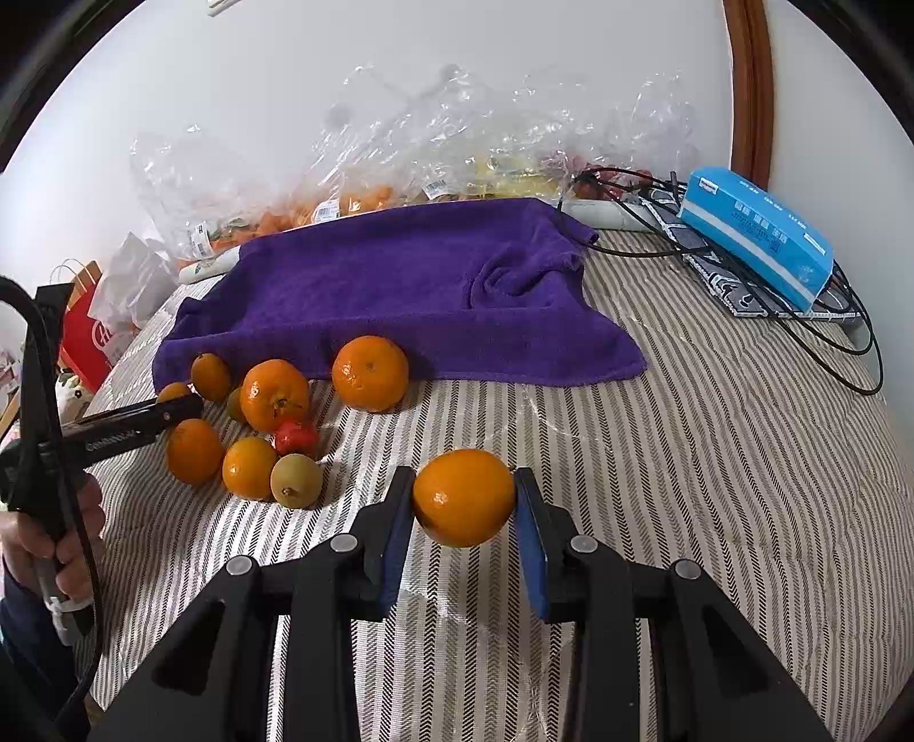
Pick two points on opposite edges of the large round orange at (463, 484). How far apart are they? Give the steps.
Actual size ≈ 3.0 cm
Edge pixels: (463, 449), (463, 547)
Apparent size = 547 − 449 = 98 px
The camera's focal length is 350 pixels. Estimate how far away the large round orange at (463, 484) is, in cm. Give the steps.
Distance = focal length × actual size ÷ apparent size = 350 × 3.0 ÷ 98 = 10.7 cm
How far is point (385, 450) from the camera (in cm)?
17.6
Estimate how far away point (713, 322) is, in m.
0.21
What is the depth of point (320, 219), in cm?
41.9
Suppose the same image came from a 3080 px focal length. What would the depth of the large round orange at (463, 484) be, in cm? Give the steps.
Distance = focal length × actual size ÷ apparent size = 3080 × 3.0 ÷ 98 = 94.3 cm
